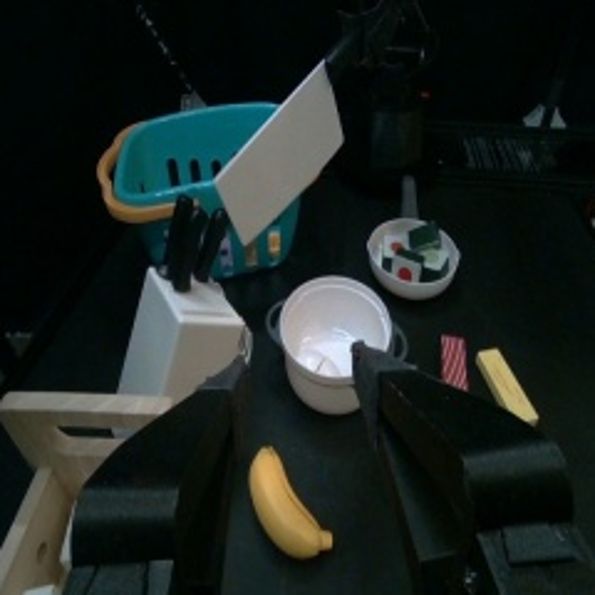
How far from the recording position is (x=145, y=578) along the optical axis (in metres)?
0.068

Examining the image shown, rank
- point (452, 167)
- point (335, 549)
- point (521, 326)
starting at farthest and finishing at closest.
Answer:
1. point (452, 167)
2. point (521, 326)
3. point (335, 549)

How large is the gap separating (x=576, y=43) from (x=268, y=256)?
2.015ft

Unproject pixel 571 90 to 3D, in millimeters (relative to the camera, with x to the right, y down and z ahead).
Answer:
(509, -289, 724)

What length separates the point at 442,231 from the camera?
1.863ft

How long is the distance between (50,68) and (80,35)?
2.80 inches

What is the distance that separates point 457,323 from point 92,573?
45.5cm

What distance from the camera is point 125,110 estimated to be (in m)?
0.626

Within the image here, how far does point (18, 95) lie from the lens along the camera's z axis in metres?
0.437

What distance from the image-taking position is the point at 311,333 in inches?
16.99

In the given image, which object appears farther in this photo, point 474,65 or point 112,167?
point 474,65

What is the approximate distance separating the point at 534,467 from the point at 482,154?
717mm

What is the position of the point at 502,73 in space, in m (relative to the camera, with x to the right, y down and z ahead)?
(0.381, -0.314, 0.727)

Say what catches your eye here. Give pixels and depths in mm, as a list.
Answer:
- white bowl (333,335): 438 mm
- tabletop (534,286): 495 mm

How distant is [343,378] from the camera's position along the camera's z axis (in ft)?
1.164

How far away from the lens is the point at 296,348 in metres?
0.413

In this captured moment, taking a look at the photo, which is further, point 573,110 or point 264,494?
point 573,110

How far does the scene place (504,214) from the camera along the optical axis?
0.590 metres
